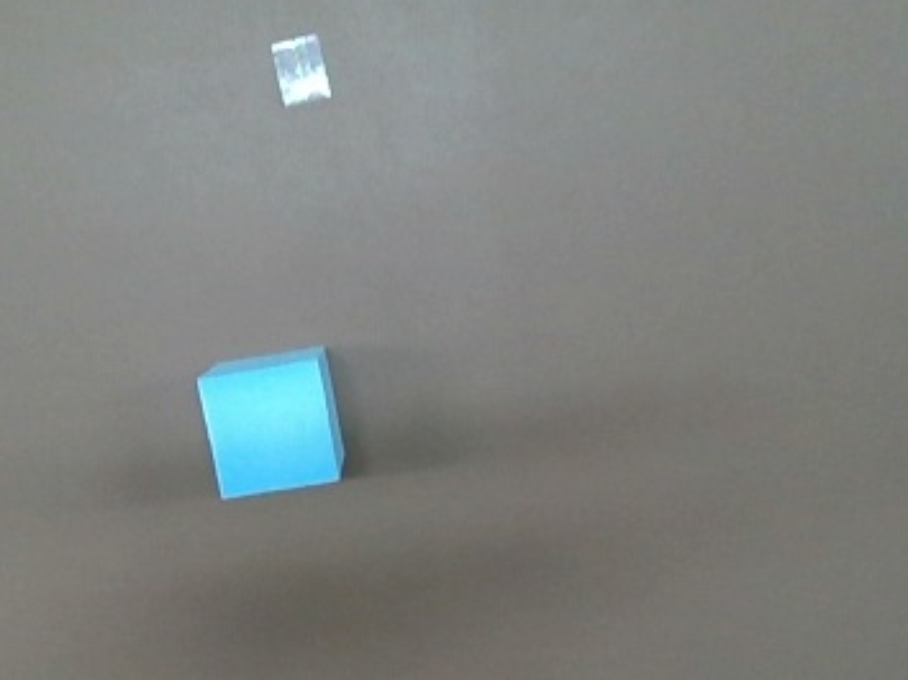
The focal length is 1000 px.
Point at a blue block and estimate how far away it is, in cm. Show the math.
Position in the image: (270, 422)
Edges: (261, 359), (283, 491)
Span in the image = sqrt((283 - 261)^2 + (491 - 359)^2) = 134 px
Real span ≈ 6.6 cm
Depth = focal length * real span / span in the image = 1000 * 6.6 / 134 = 49.3 cm
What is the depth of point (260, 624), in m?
0.557
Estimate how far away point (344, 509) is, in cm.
54.0
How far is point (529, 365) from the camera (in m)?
0.520
